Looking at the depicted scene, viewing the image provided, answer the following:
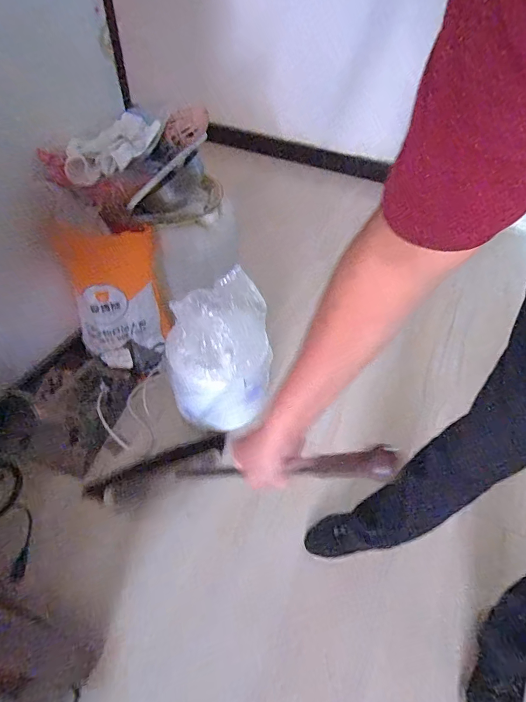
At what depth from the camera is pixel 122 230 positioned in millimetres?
972

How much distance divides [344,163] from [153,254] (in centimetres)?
158.5

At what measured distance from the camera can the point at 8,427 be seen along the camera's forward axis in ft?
3.323

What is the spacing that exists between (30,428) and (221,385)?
20.58 inches

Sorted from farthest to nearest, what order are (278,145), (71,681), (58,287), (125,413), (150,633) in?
(278,145), (125,413), (58,287), (150,633), (71,681)

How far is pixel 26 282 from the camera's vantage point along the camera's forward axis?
93.5cm

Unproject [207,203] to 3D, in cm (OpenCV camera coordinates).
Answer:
(-14.8, -39.5, 107.6)

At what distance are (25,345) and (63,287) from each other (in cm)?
18.7

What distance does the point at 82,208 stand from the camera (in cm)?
91.2

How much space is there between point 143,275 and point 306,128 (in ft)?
4.342

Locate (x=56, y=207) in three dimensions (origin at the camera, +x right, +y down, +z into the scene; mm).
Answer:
(-458, -317, 887)

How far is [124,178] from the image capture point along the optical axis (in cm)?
91.4

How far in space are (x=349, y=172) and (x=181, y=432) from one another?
1.788 m

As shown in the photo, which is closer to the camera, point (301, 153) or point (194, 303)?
point (194, 303)

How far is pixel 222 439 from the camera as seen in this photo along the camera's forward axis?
108.4 cm

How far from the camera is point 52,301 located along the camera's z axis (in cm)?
99.5

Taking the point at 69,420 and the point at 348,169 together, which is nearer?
the point at 69,420

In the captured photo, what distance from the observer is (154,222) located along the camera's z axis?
100.7cm

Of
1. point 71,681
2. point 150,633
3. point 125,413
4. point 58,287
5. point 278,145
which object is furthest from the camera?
point 278,145

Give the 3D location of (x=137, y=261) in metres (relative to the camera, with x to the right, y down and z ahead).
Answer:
(-0.324, -0.230, 1.032)

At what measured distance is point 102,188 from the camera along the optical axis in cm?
90.6

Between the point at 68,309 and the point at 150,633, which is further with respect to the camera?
the point at 68,309

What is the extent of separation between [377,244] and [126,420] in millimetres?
994
